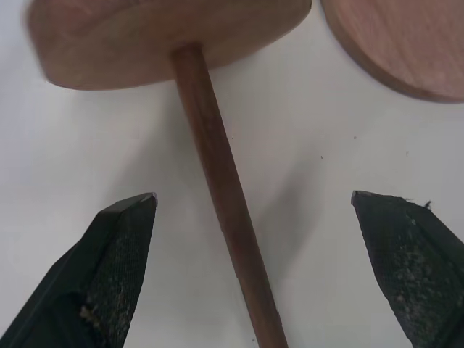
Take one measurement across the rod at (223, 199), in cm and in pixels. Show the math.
Physical size: about 1.2 cm
Edges: (213, 203), (242, 194)
Apparent size = sqrt((242 - 213)^2 + (203 - 194)^2) = 30 px
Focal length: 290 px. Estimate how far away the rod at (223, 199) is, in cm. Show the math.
Depth = focal length * physical size / apparent size = 290 * 1.2 / 30 = 11.6 cm
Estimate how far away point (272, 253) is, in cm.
14.4
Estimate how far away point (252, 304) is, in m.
0.111
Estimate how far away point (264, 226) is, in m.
0.145
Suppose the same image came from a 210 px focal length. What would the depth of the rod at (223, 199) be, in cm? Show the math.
Depth = focal length * physical size / apparent size = 210 * 1.2 / 30 = 8.4 cm
